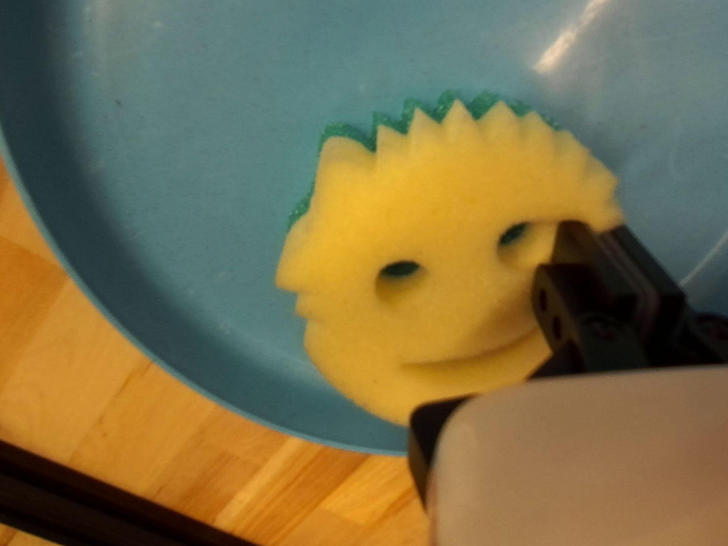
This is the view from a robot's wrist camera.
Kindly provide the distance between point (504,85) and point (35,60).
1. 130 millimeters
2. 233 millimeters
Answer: 1. 130 millimeters
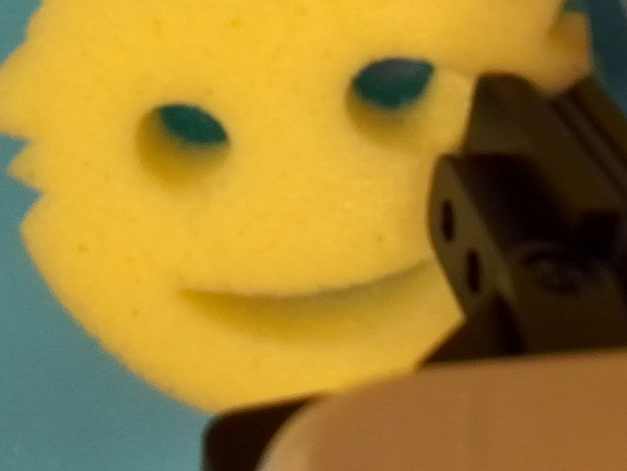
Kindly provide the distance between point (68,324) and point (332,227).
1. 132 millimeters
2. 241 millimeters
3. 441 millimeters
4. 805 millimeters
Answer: 1. 132 millimeters
